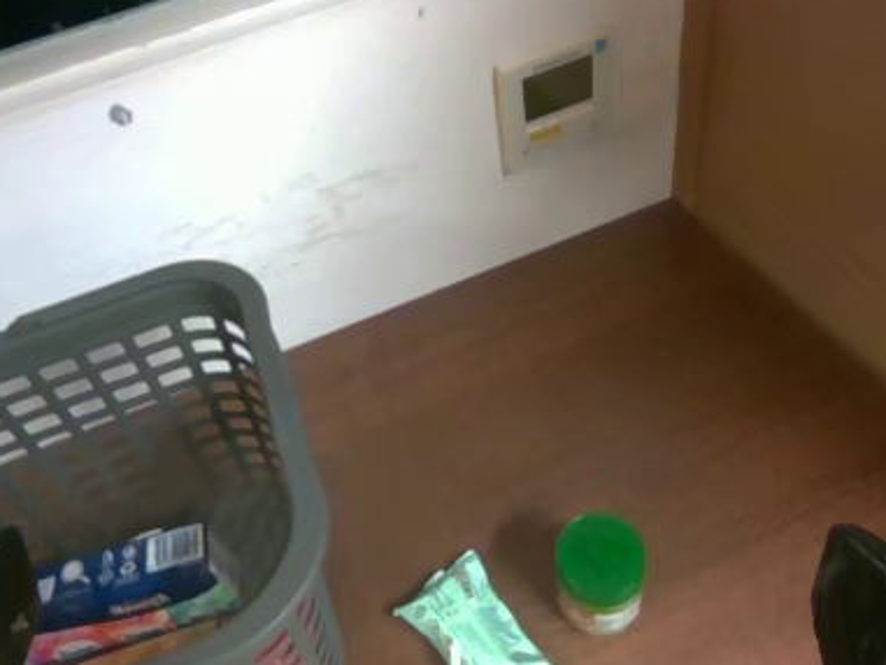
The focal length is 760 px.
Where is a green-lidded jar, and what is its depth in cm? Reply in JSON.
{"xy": [601, 545], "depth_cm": 56.1}
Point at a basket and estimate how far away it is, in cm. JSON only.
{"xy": [103, 426], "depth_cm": 61.5}
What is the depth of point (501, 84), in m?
0.75
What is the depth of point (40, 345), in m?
0.54
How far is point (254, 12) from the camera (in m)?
0.62
